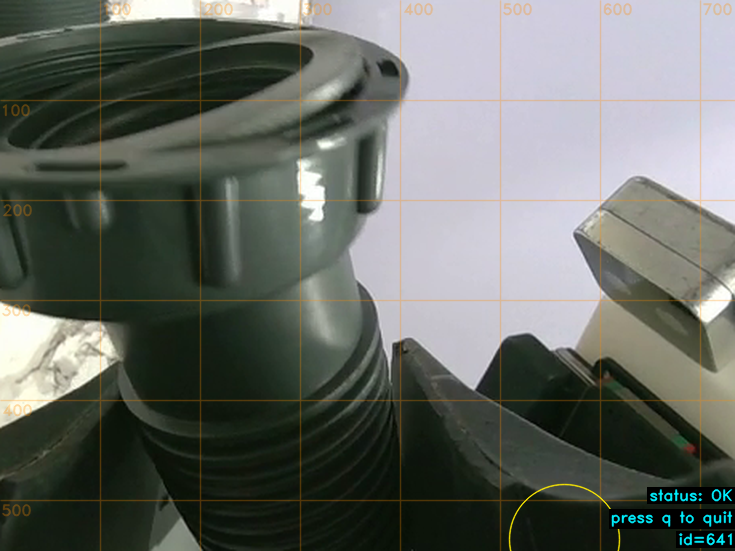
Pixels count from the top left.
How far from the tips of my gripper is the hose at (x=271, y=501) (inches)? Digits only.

2.0

